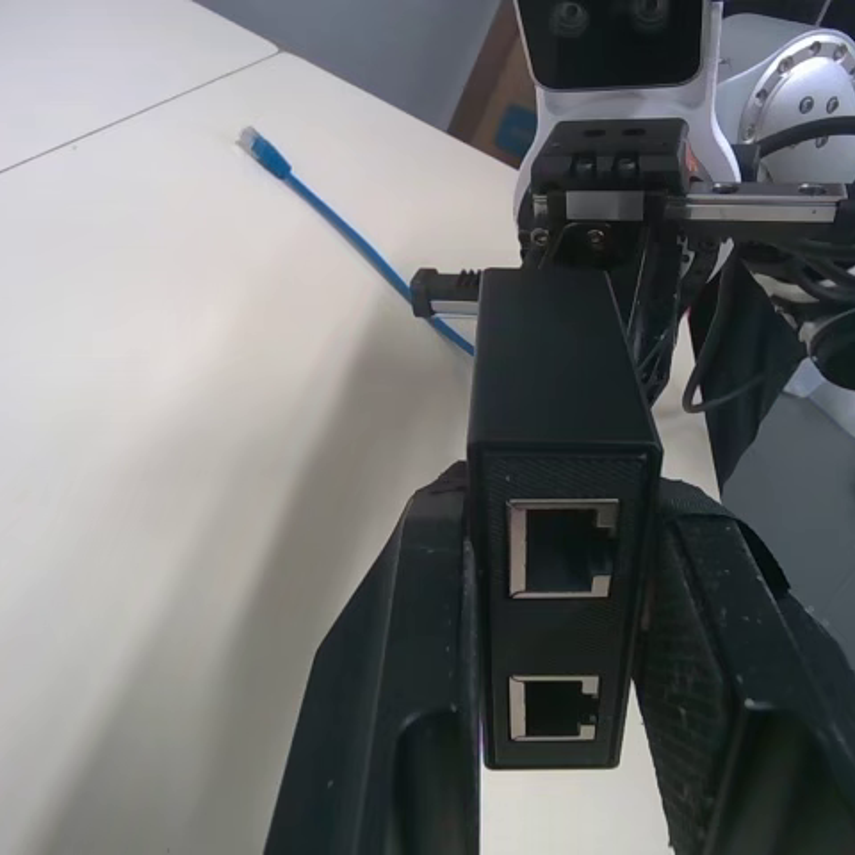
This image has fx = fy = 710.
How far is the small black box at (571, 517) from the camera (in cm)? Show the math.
True size ≈ 2.0 cm
Edges: (471, 517), (651, 517)
Apparent size = 651 − 471 = 180 px
Depth = focal length × true size ÷ apparent size = 710 × 2.0 ÷ 180 = 7.9 cm
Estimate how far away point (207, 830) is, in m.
0.169
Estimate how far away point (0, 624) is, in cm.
18.1
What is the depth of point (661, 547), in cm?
7.7
